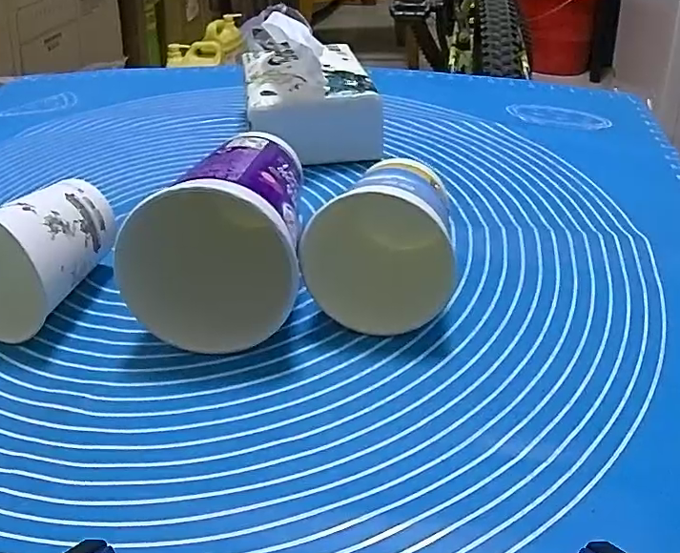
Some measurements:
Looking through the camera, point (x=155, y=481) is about 26cm away.
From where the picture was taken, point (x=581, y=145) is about 53cm away.
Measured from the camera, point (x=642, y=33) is 164cm away.
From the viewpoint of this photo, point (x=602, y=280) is 37cm away.
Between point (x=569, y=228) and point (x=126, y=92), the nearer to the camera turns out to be point (x=569, y=228).
